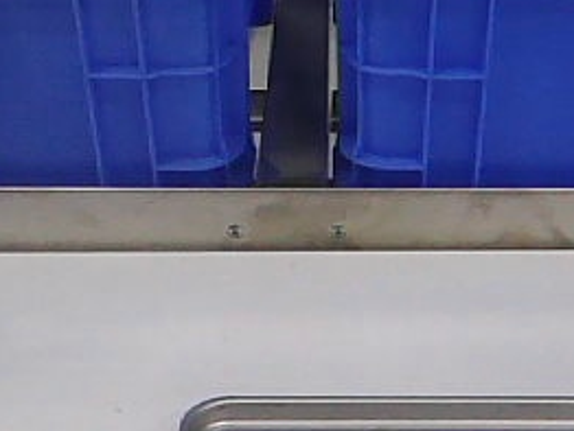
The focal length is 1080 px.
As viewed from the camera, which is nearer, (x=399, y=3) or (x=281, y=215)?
(x=399, y=3)

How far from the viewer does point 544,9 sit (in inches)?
20.86

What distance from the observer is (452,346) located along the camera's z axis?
500mm

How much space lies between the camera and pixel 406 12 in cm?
53.6

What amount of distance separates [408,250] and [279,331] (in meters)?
0.108

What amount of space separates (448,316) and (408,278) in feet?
0.137

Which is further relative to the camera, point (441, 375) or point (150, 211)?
point (150, 211)

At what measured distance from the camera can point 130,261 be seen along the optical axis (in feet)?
1.915

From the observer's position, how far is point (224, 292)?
552 mm

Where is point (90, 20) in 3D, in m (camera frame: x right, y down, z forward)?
(-0.096, -0.096, 0.544)

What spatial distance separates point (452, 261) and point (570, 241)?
71 millimetres

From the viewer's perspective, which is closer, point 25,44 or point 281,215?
point 25,44

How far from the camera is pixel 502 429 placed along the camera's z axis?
43.8cm

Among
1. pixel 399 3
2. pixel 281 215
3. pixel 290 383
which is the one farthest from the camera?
pixel 281 215

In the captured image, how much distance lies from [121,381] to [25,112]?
17.1cm

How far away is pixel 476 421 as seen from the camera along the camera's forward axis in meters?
0.442

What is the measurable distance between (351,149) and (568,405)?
0.678ft

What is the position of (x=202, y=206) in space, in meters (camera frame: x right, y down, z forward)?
(-0.046, -0.005, 0.589)

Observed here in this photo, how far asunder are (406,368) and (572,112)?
175 millimetres

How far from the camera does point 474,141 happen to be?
1.886ft

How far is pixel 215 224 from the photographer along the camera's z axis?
0.594 m

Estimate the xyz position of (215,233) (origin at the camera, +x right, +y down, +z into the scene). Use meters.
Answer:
(-0.039, 0.010, 0.597)

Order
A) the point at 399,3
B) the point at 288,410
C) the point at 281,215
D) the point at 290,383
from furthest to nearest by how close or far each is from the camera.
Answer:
the point at 281,215
the point at 399,3
the point at 290,383
the point at 288,410
